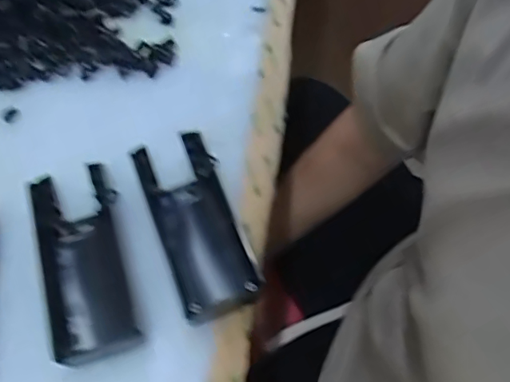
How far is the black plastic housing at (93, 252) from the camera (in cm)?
29.5
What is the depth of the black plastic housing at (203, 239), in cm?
31.2
